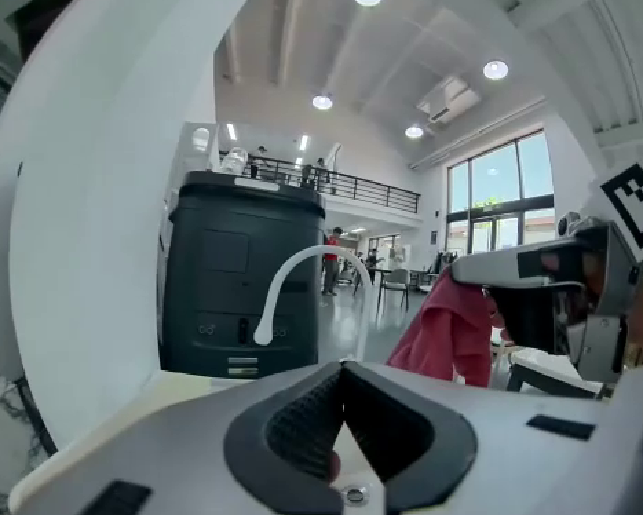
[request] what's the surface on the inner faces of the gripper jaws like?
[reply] textured, fine raised grid
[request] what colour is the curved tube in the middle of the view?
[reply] The curved tube is white.
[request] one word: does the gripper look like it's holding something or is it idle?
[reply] idle
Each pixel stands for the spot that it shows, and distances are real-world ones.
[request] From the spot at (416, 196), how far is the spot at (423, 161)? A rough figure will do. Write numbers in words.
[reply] One hundred seventeen centimetres.
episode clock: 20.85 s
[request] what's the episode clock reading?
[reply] 20.85 s
